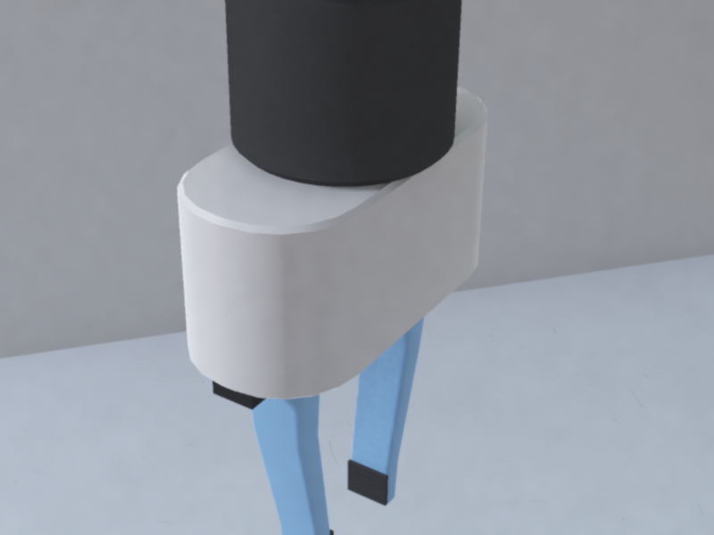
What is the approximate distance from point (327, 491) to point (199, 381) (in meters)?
0.159

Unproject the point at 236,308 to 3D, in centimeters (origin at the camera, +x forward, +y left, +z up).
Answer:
(36.9, 3.5, -1.2)

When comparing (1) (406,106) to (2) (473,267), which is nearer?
(1) (406,106)

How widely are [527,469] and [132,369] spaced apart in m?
0.301

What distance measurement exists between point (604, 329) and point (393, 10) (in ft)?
2.185

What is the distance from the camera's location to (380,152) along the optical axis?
1.208 feet

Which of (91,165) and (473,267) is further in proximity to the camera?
(91,165)

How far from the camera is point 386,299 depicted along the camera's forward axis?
0.394 metres

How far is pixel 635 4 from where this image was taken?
0.952 metres

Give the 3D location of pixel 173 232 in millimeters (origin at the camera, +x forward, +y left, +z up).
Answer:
(933, 136, 26)

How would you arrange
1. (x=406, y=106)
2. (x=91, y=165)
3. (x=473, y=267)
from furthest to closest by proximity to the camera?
(x=91, y=165) > (x=473, y=267) > (x=406, y=106)

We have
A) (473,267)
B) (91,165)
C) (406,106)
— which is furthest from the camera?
(91,165)

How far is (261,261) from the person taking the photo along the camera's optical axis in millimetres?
358

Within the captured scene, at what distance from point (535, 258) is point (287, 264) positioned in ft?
2.288

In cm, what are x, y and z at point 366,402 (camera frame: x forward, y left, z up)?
(48.2, -0.4, -5.2)

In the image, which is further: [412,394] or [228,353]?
[412,394]

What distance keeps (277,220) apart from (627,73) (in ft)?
2.224

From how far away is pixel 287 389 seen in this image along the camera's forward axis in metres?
0.380

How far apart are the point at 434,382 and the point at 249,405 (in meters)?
0.534

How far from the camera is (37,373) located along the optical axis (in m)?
0.924

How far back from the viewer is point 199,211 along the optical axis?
14.25 inches

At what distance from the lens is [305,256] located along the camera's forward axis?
0.358 m

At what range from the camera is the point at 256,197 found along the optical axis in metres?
0.368
